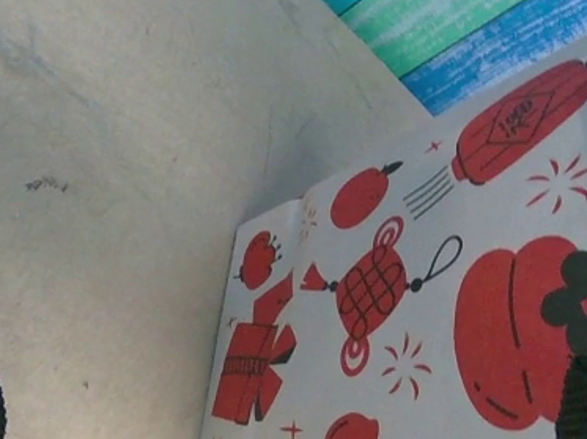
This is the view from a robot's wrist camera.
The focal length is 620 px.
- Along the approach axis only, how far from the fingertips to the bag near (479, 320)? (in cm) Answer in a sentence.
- The axial distance from the jaws to the bag near (479, 320) is 9.1 cm.
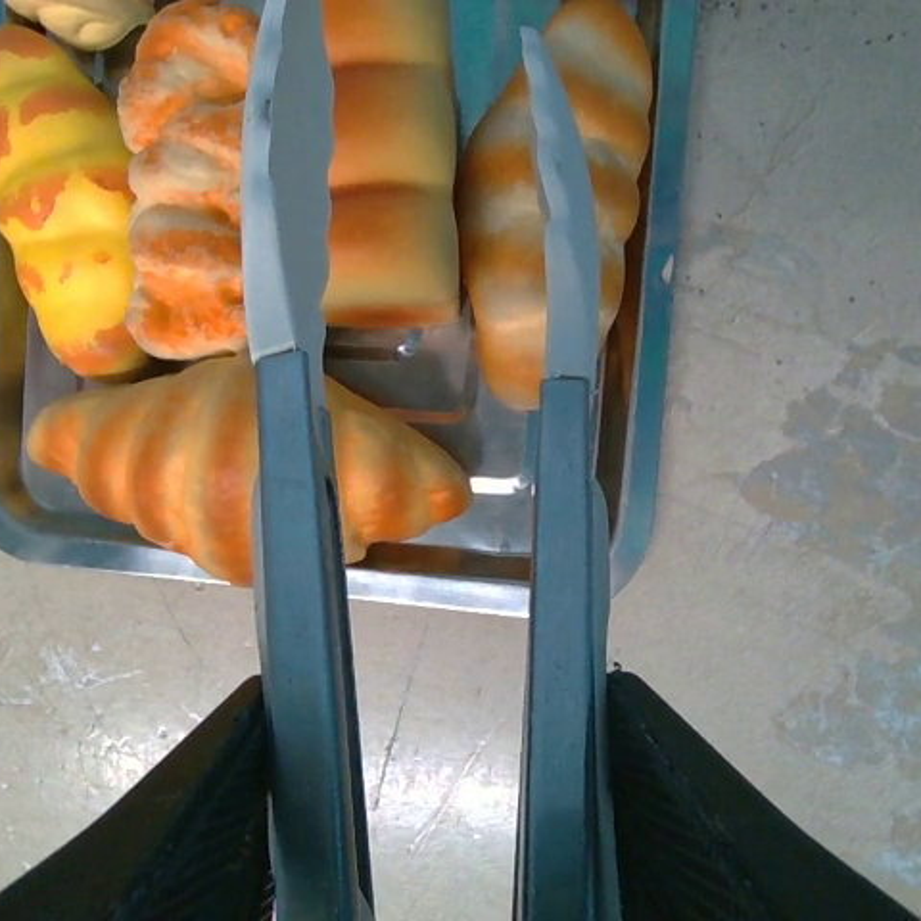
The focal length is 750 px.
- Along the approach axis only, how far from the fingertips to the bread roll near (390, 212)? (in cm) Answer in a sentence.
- The axial distance from the jaws to the bread roll near (390, 212) is 13.7 cm.
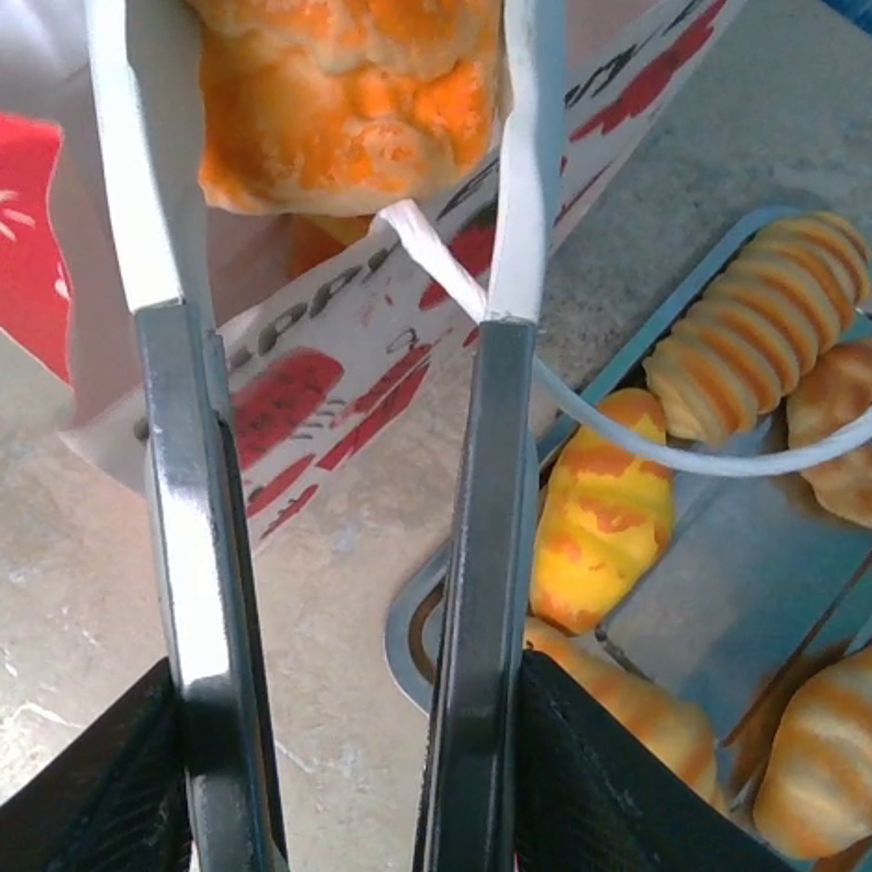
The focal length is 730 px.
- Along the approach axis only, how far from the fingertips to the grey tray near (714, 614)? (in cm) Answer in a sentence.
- The axial distance from the jaws to the grey tray near (714, 614) is 22.5 cm.
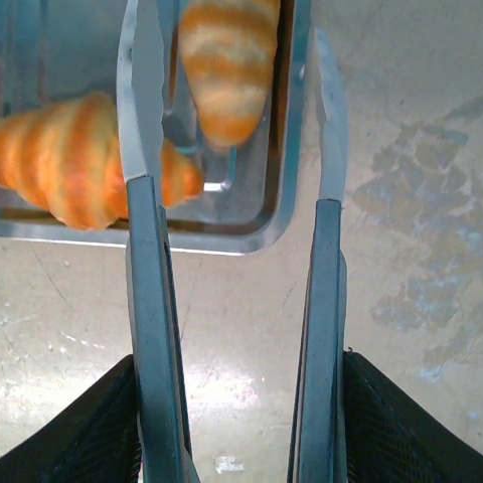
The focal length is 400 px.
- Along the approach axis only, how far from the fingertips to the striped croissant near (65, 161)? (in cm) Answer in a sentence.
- The axial distance from the jaws to the striped croissant near (65, 161) is 14.0 cm.
